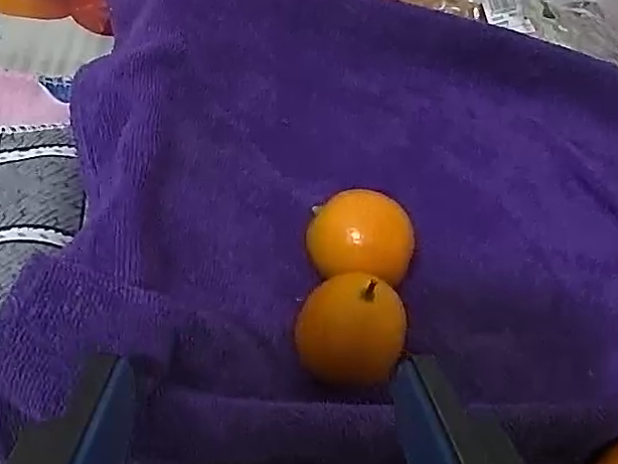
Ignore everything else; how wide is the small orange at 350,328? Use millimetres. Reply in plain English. The width of the small orange at 350,328 is 31 millimetres.
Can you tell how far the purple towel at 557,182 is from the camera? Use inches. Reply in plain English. The range from the camera to the purple towel at 557,182 is 10.8 inches.
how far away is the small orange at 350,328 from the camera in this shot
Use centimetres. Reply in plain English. The camera is separated from the small orange at 350,328 by 16.2 centimetres.
